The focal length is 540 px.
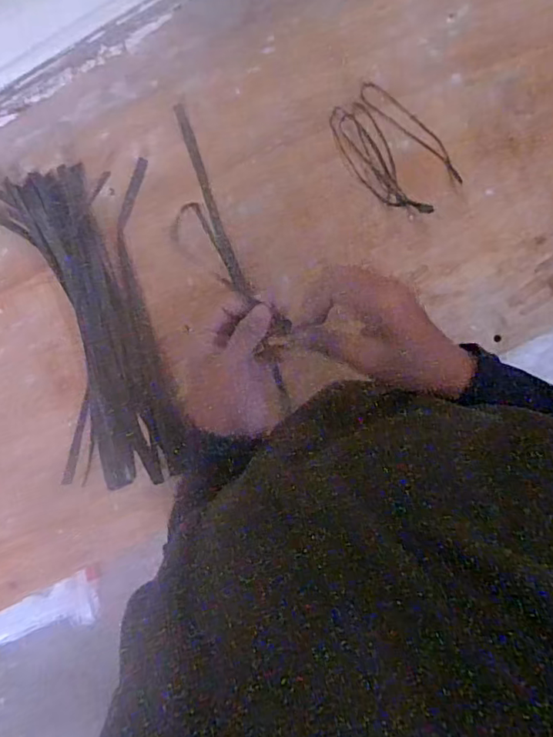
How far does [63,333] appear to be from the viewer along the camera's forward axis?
56.6 centimetres

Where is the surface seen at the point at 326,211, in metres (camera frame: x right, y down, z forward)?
(0.051, -0.160, 0.554)

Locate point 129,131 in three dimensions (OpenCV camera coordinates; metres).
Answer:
(-0.153, -0.246, 0.565)

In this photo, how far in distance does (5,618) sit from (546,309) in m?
1.54

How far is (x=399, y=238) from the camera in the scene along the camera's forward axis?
21.61 inches

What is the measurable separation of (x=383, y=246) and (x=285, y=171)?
0.414ft

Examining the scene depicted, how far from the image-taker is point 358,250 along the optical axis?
55.2 cm

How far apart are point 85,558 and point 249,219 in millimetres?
395

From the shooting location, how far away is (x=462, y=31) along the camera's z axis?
0.54m

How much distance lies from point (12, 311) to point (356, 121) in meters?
0.41

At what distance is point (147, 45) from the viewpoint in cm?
56.2

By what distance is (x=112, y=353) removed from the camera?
554 mm

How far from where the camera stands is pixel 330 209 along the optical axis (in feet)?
1.82

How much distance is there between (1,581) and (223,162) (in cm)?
50.5

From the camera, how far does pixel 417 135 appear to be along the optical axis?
54.6 centimetres

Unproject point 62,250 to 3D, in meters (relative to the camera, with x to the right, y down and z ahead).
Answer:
(-0.215, -0.119, 0.546)

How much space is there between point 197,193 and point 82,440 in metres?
0.28

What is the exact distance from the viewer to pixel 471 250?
545 millimetres
